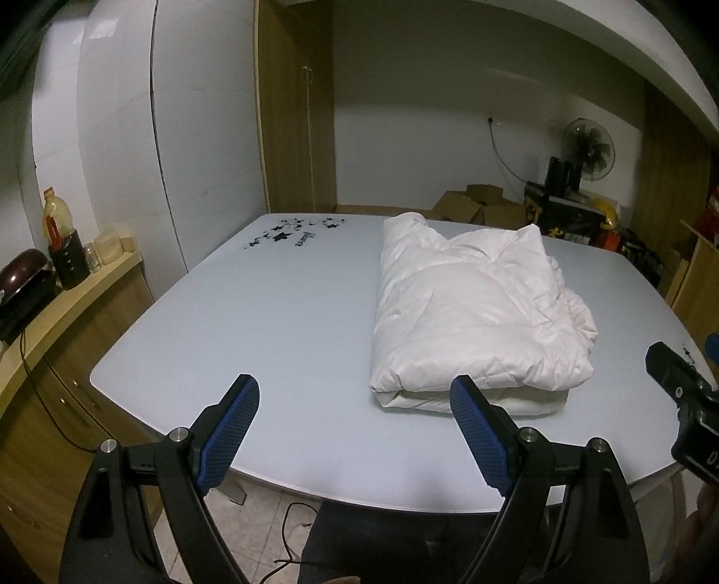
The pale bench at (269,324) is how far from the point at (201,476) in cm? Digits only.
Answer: 41.4
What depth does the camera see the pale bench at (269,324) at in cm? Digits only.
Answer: 45.8
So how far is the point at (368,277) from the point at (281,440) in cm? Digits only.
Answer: 36.9
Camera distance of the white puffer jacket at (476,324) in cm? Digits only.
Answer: 29.4
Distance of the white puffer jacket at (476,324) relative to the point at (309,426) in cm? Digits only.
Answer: 22.6
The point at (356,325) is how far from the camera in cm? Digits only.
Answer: 44.3
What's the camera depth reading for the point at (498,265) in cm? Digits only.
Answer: 39.2
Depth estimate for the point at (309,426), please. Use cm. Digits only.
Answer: 29.7
